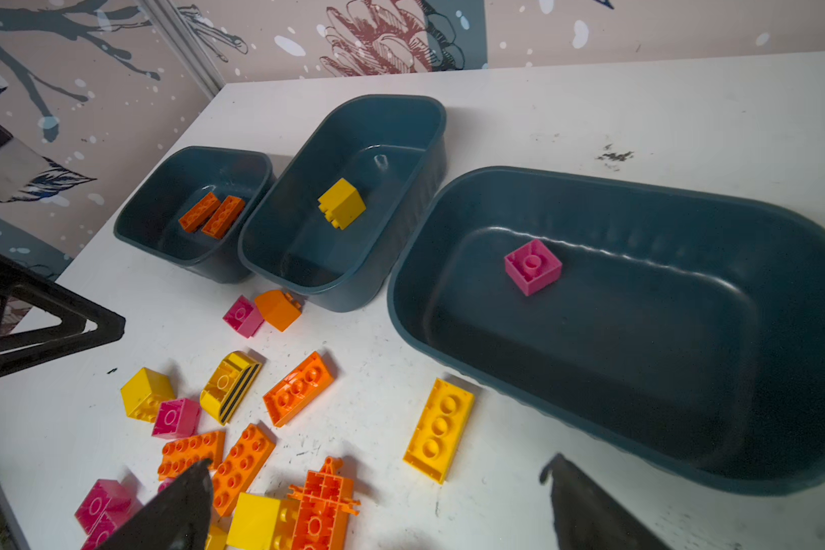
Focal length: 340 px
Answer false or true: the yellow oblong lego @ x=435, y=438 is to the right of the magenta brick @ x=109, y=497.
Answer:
true
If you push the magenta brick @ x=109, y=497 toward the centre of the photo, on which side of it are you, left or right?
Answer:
left
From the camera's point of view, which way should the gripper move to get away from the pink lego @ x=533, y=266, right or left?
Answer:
left
